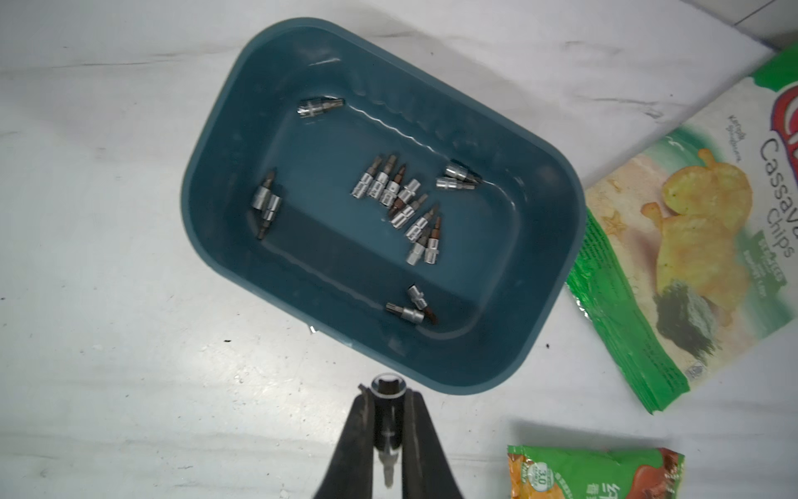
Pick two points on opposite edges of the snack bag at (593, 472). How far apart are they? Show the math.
Physical size ≈ 14.8 cm
Opposite edges: (509, 472), (682, 472)
Apparent size = 682 - 509 = 173 px
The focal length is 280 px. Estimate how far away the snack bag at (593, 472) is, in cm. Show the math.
Depth = focal length · physical size / apparent size = 280 · 14.8 / 173 = 24.0 cm
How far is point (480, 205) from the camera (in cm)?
24.4
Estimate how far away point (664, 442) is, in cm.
24.8
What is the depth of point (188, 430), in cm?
24.6
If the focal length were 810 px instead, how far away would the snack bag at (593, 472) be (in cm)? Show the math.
Depth = focal length · physical size / apparent size = 810 · 14.8 / 173 = 69.3 cm
